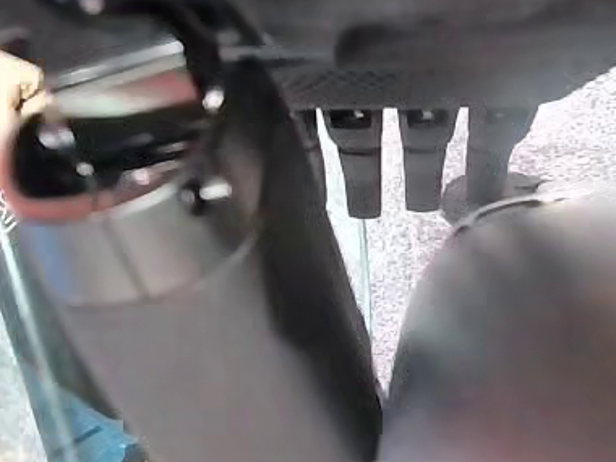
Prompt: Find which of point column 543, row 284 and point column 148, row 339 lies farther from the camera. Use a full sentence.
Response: Of the pair point column 543, row 284 and point column 148, row 339, the one farther out is point column 543, row 284.

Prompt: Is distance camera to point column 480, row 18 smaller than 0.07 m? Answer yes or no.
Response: Yes.

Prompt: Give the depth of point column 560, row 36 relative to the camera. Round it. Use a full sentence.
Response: The camera sees point column 560, row 36 at a depth of 0.06 m.

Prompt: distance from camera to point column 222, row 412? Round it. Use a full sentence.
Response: In camera coordinates, point column 222, row 412 has a depth of 0.08 m.

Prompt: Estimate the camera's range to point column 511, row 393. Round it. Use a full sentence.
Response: Along the camera's viewing axis, point column 511, row 393 is 0.08 m out.

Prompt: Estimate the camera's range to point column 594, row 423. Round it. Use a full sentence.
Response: Along the camera's viewing axis, point column 594, row 423 is 0.07 m out.

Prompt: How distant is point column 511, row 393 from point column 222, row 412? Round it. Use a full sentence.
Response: The vector from point column 222, row 412 to point column 511, row 393 has a length of 0.05 m.

